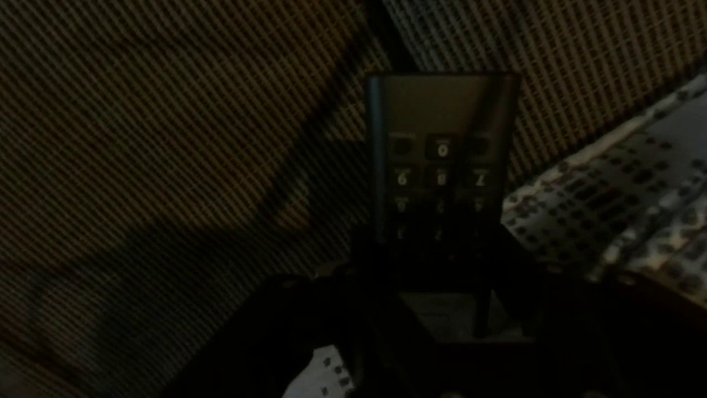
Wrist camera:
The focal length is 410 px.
1. Compute the norm of the vector from the surface at [105, 262] to the black remote control seen at [442, 149].
[A] 130 millimetres
[B] 41 millimetres
[C] 73 millimetres
[D] 231 millimetres
D
2. At what distance from the camera does the black remote control seen at [442, 149] appear?
[A] 132 millimetres
[B] 227 millimetres
[C] 77 millimetres
A
3. What is the depth value of the surface at [194, 274]?
[A] 260 millimetres
[B] 135 millimetres
A
4. what depth is the surface at [63, 57] at
[A] 208 millimetres
[B] 374 millimetres
A
5. the depth at the surface at [117, 50]?
[A] 116 millimetres
[B] 208 millimetres
[C] 372 millimetres
[D] 65 millimetres
B
6. How far away from the viewer does the surface at [439, 27] sit?
[A] 401 millimetres
[B] 197 millimetres
B
